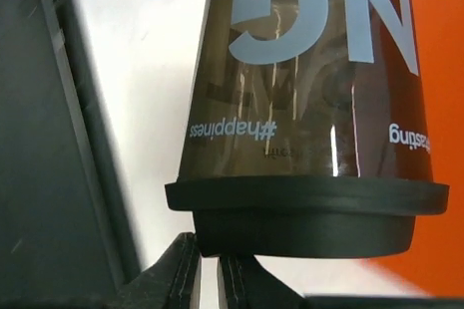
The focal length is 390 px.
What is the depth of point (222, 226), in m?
0.105
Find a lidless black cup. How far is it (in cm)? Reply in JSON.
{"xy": [306, 154], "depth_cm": 9.7}
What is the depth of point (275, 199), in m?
0.095
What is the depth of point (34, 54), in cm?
27.3
